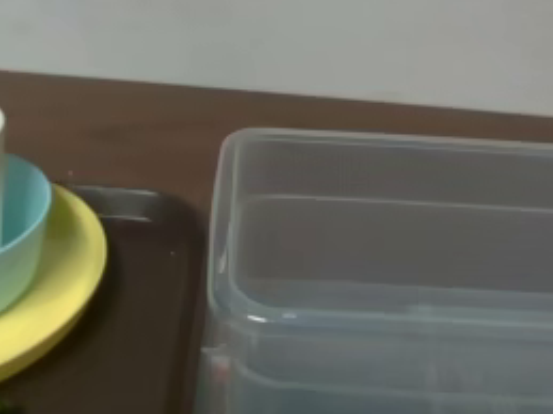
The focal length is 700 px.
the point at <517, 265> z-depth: 37.0 cm.
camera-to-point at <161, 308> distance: 35.3 cm.
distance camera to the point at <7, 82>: 57.9 cm.
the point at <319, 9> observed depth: 56.1 cm.
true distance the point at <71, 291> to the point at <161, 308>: 4.6 cm.
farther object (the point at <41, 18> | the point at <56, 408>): The point at <41, 18>.
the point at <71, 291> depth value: 34.3 cm.
